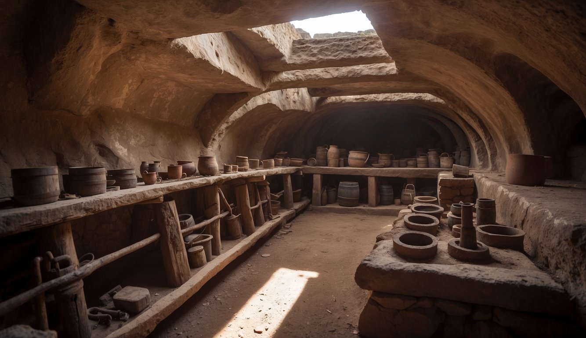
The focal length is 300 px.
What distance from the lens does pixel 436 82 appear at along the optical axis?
4.77m

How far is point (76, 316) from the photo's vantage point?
2.23 meters

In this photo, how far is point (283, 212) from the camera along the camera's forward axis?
22.8 ft

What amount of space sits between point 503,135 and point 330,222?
3.88m

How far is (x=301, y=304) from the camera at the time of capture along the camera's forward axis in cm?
337

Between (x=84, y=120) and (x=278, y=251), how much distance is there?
340 cm

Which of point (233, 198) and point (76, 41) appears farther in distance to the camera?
point (233, 198)

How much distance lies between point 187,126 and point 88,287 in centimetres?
292

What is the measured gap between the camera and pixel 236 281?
399 centimetres

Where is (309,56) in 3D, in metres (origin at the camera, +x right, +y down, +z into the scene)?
(0.27, -1.82, 4.77)

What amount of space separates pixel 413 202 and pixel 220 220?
514cm

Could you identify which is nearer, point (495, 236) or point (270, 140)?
point (495, 236)

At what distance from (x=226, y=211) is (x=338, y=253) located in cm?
208

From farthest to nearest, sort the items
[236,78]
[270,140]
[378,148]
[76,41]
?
1. [378,148]
2. [270,140]
3. [236,78]
4. [76,41]

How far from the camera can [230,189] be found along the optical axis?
6.41 metres

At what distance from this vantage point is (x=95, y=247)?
130 inches

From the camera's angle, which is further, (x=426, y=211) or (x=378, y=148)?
(x=378, y=148)

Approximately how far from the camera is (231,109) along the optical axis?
209 inches

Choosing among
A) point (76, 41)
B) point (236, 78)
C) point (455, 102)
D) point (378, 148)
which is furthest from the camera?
point (378, 148)

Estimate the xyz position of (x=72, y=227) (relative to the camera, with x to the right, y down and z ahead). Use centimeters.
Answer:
(-224, 60, 301)

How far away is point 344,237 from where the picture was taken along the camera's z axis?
589 centimetres

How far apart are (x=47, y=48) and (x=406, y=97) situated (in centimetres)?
741

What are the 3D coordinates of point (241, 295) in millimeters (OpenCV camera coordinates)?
(-632, 1551, 3617)
